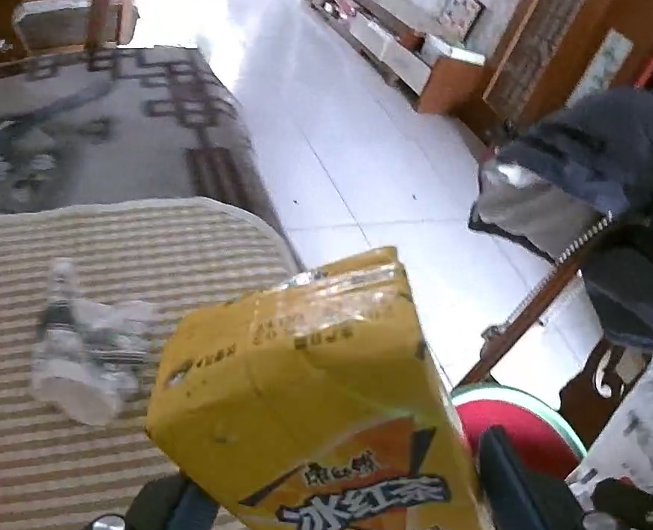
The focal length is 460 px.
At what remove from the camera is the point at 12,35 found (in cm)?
49.3

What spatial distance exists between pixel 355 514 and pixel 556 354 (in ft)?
5.263

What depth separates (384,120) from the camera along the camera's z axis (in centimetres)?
224.1

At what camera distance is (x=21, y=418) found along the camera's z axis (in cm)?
21.5

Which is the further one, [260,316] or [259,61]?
[259,61]

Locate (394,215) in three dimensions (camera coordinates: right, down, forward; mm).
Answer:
(252, -188, 1709)

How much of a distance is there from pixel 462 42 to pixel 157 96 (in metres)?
2.473

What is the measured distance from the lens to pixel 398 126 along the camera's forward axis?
7.309 feet

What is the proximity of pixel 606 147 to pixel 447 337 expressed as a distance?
987mm

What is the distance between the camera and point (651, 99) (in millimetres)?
419

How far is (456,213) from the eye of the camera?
6.051ft

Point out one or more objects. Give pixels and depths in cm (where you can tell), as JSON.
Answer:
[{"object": "striped tablecloth", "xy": [73, 506], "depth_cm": 19.3}, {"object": "crushed clear bottle", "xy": [83, 356]}, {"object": "yellow iced-tea carton", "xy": [314, 415], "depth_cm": 7.6}]

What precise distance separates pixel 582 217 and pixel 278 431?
0.555m

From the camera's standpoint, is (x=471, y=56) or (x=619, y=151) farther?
(x=471, y=56)

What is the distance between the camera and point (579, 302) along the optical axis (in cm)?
169.2

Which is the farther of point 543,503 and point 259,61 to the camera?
point 259,61

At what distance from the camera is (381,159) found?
1.962 meters

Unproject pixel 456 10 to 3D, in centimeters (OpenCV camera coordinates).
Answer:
(76.7, -160.0, 246.4)
